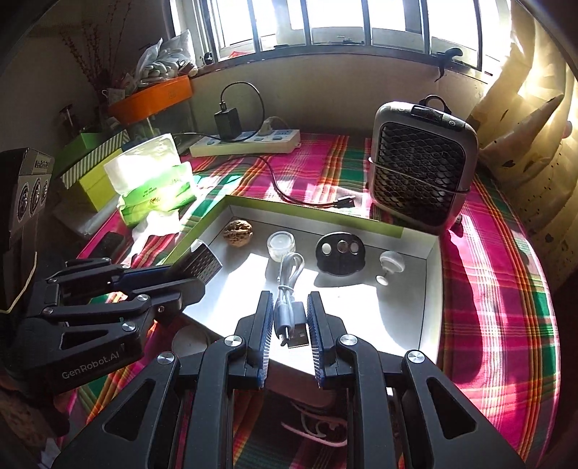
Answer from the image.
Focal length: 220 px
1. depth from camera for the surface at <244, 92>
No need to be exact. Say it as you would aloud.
twenty inches
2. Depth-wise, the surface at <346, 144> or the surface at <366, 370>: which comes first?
the surface at <366, 370>
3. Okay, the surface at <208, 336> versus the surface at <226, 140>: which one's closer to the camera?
the surface at <208, 336>
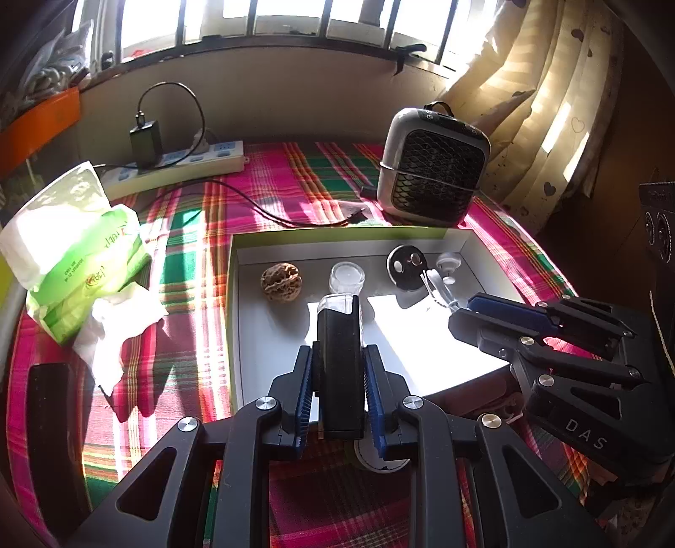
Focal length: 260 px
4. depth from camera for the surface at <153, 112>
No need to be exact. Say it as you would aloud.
thirteen inches
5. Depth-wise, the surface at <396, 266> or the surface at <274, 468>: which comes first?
the surface at <274, 468>
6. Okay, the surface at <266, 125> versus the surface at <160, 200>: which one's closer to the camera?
the surface at <160, 200>
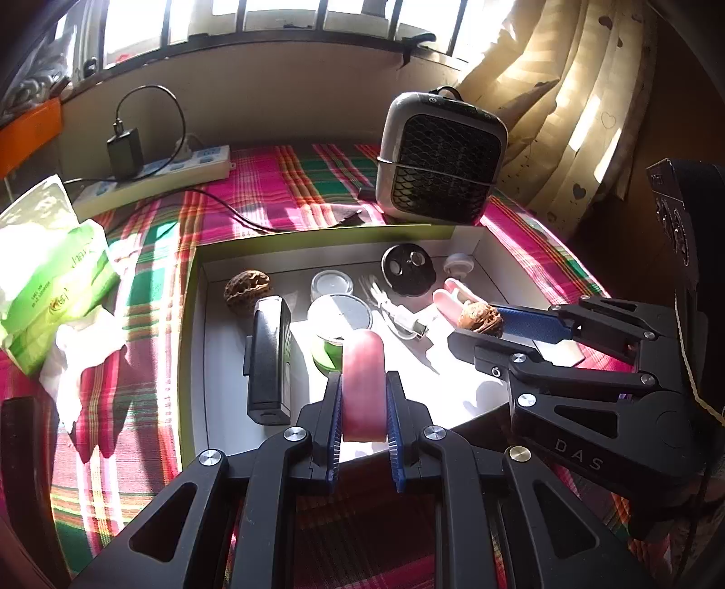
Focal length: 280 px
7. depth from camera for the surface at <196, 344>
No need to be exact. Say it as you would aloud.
five inches
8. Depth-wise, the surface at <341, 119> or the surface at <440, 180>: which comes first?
the surface at <440, 180>
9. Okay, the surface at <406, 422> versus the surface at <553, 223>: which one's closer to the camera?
the surface at <406, 422>
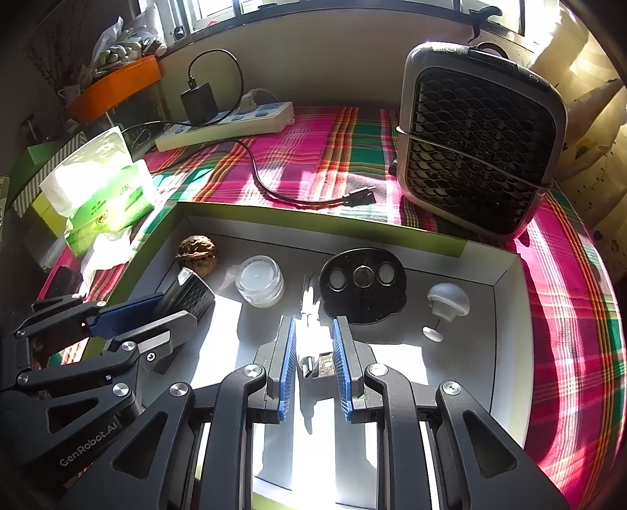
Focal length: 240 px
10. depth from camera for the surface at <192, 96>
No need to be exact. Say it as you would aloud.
eleven inches
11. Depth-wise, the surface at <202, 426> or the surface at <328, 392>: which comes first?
the surface at <202, 426>
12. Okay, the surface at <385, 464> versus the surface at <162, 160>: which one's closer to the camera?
the surface at <385, 464>
